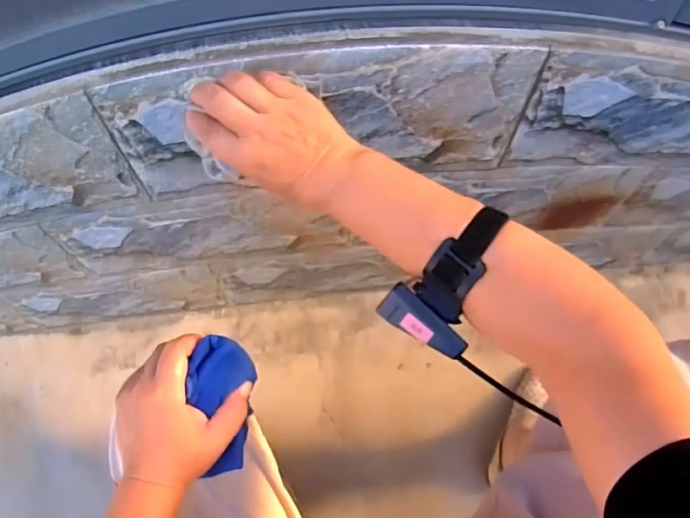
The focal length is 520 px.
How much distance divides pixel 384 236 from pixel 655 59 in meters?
0.322

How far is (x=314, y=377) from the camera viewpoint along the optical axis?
90.0 centimetres

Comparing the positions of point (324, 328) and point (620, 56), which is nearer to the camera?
point (620, 56)

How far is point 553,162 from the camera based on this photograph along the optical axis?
580 mm

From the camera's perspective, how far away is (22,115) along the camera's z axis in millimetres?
392

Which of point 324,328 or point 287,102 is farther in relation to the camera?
point 324,328

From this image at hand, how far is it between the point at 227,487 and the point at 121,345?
580 millimetres

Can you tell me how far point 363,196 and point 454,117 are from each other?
170mm

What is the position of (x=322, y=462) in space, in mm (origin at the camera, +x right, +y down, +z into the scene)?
(-41, 347, 844)

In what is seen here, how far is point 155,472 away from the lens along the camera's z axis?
1.219 ft

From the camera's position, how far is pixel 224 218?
0.630 metres

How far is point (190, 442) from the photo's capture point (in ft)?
1.271

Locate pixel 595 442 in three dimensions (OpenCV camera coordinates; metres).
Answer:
(0.146, 0.105, 0.265)

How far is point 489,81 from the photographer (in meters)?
0.438

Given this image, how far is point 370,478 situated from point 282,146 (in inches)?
25.84

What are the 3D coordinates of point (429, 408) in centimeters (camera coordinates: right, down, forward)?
(14.6, 25.9, 87.1)

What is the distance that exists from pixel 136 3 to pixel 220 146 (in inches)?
5.53

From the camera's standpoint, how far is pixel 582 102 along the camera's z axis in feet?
1.546

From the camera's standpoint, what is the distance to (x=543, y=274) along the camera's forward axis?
1.069 feet

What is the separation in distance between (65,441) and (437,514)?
27.51 inches
